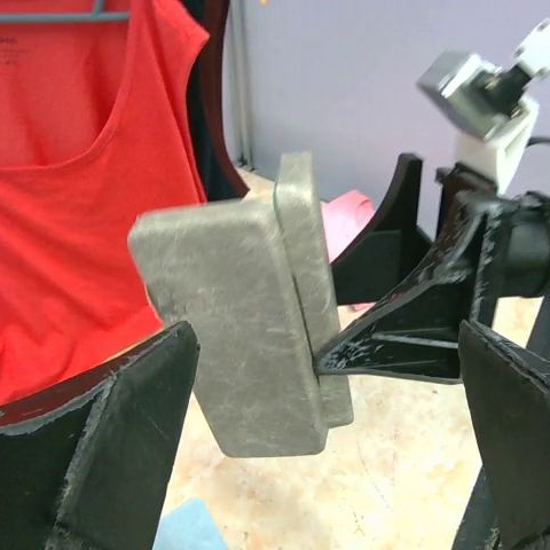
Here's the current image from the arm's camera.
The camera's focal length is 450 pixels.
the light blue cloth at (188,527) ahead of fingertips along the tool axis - 0.6in
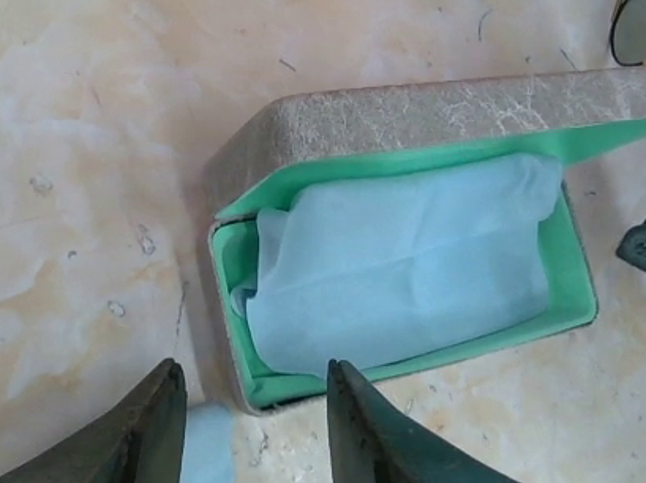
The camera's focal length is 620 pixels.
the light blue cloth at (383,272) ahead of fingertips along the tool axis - 2.9in
